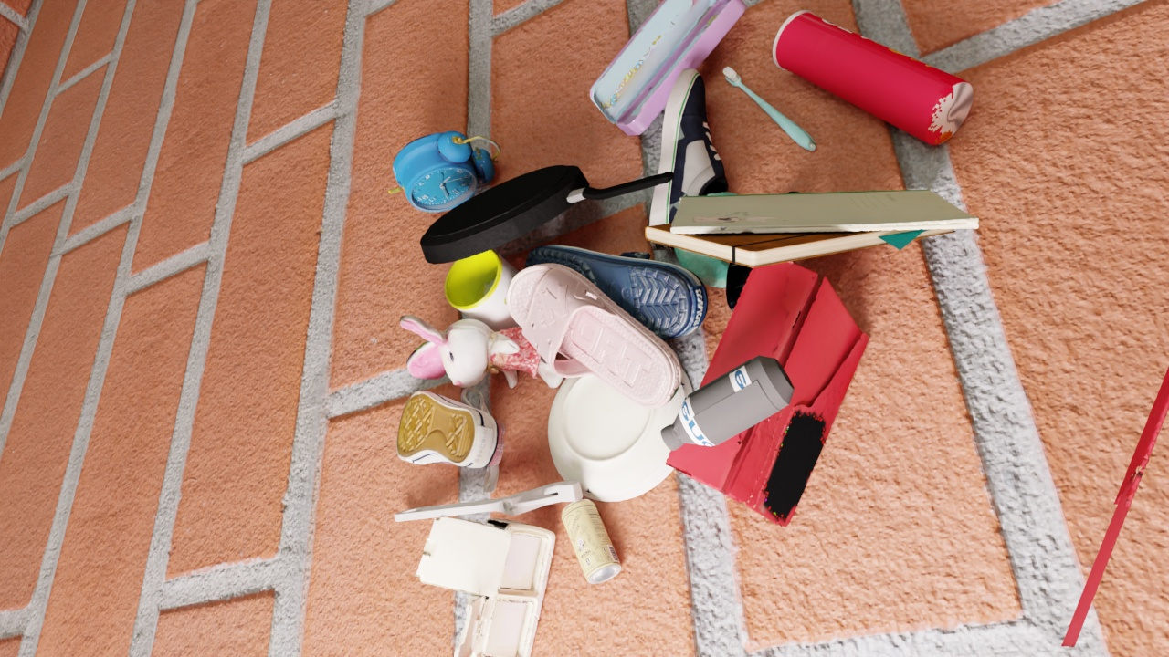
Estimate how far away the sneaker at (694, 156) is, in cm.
97.9
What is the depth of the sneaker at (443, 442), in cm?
98.9
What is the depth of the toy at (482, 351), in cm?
99.0
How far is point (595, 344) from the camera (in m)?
0.858
